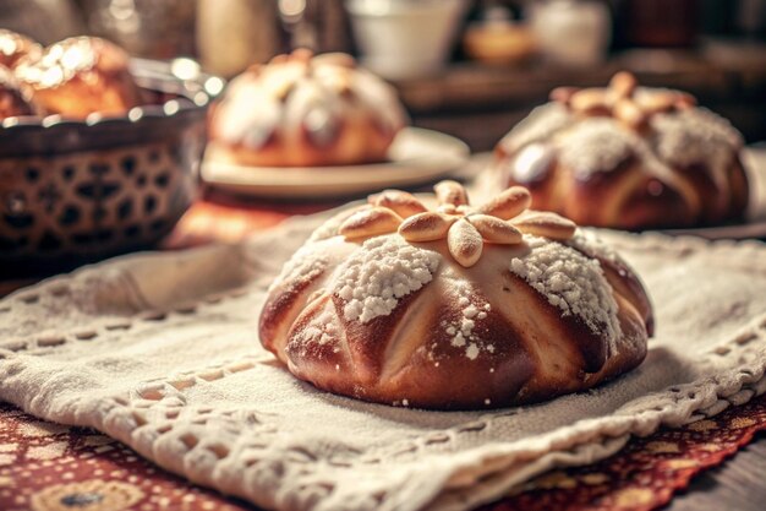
If you measured the small pastry on table at <628, 158> with a tape, what would you get along its longest side, in centimetres? Leave out the unit. Answer: 12.5
I need the length of the glazed bread roll at <454, 303>. (in centimetres) Leave out the unit. Answer: 14.2
Which lies at a shorter distance from the camera: the glazed bread roll at <454, 303> or the small pastry on table at <628, 158>? Answer: glazed bread roll
